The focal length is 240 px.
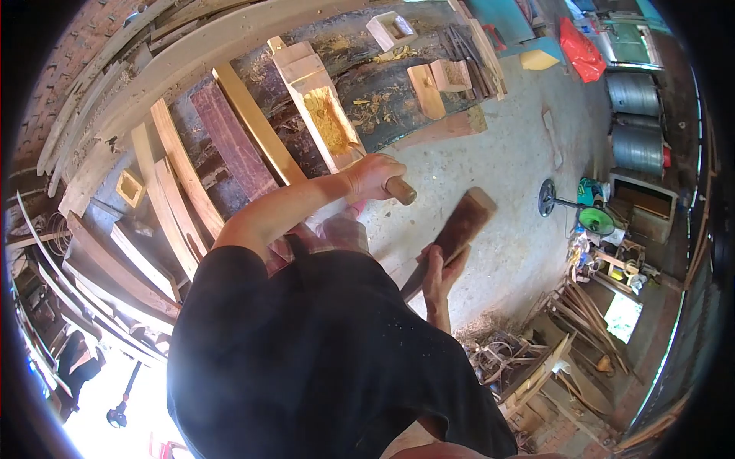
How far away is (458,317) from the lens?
1897 millimetres

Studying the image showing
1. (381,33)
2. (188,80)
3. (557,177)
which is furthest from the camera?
(557,177)

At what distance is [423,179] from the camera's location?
1374 mm

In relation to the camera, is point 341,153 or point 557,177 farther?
point 557,177

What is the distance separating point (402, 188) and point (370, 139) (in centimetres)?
21.8

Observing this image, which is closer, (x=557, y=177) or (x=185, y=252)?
(x=185, y=252)

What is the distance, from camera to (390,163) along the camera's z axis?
15.64 inches

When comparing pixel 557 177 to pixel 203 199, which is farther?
pixel 557 177

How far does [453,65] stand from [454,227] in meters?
0.50

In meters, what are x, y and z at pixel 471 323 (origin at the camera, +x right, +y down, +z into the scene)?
(0.999, 0.900, 1.988)

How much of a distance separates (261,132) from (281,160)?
0.261 ft

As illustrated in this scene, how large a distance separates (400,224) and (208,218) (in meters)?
1.11

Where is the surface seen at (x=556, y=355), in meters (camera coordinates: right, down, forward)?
(1.565, 1.040, 1.274)

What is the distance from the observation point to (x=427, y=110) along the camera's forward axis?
543 mm

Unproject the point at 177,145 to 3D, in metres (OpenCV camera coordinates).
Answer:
(-0.434, -0.193, 0.380)

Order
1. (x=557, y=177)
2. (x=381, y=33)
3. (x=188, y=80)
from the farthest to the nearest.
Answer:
(x=557, y=177) > (x=188, y=80) > (x=381, y=33)

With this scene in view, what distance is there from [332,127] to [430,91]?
282 mm

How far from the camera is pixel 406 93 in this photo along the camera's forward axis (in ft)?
1.75

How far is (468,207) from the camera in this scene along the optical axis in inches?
11.40

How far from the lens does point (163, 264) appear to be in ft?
1.42

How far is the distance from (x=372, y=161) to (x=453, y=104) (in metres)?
0.38

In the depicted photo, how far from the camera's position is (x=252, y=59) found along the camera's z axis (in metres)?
0.39

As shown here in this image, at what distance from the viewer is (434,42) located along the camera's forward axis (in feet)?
1.68
